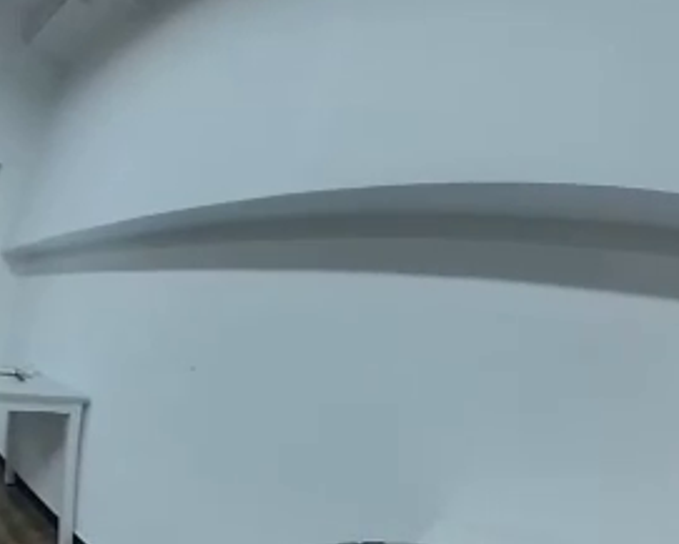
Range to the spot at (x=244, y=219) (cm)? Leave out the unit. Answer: 127.8
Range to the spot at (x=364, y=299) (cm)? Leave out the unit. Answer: 101.7
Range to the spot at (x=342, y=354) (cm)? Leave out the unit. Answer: 99.2
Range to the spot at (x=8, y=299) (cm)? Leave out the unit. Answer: 241.3
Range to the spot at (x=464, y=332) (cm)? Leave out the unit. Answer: 86.0
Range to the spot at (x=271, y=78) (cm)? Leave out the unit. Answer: 128.8
